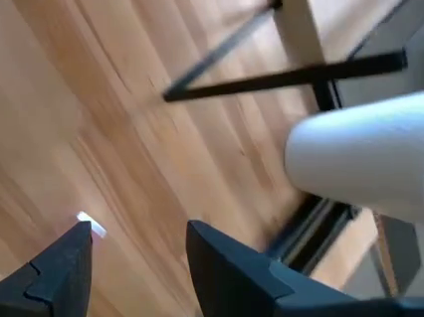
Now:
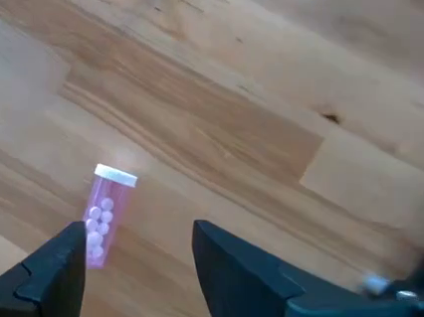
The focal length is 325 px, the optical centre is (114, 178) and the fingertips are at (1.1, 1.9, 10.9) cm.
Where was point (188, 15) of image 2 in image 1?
[169, 128]
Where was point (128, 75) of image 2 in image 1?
[120, 150]
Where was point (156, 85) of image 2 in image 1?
[133, 166]
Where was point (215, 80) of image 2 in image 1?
[166, 179]
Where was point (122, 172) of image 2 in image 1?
[95, 223]
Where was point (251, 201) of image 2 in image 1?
[156, 265]
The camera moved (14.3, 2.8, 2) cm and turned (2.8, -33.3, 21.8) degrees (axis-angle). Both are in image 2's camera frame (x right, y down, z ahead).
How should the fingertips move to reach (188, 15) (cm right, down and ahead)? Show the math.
Match in image 1: (169, 128)
Lens distortion: small
Corrected for the turn = (169, 128) rotated by (-2.8, 33.3, -21.8) degrees = (376, 66)
Shift in x = 376 − 188 = 188 px
Pixels from centre = 376 − 114 = 262 px
Depth = (focal length × move right − pixels from centre × move ahead) ÷ shift = (325 × 14.3 − 262 × 2) ÷ 188 = (4647.5 − 524) ÷ 188 = 4123.5 ÷ 188 = 21.9 cm
Right of the camera ≈ 5.1 cm
Down from the camera ≈ -11.1 cm
Offset = (right, down, depth) − fingertips = (5.1, -11.1, 21.9) − (1.1, 1.9, 10.9) = (4.0, -13.0, 11.0) cm
Is that point where the fingertips would close? no
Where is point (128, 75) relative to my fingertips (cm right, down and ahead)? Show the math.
Match in image 1: (120, 150)
Lens distortion: small
Corrected for the turn = (120, 150) rotated by (-2.8, 33.3, -21.8) degrees = (319, 121)
Shift in x = 319 − 128 = 191 px
Pixels from centre = 319 − 114 = 205 px
Depth = (focal length × move right − pixels from centre × move ahead) ÷ shift = (325 × 14.3 − 205 × 2) ÷ 191 = (4647.5 − 410) ÷ 191 = 4237.5 ÷ 191 = 22.2 cm
Right of the camera = (x − centre x) × depth ÷ focal length = (128 − 114) × 22.2 ÷ 325 = 1.0 cm
Down from the camera = (y − centre y) × depth ÷ focal length = (75 − 178) × 22.2 ÷ 325 = -7.0 cm
Offset = (right, down, depth) − fingertips = (1.0, -7.0, 22.2) − (1.1, 1.9, 10.9) = (-0.1, -8.9, 11.3) cm
Is that point where the fingertips would close? no
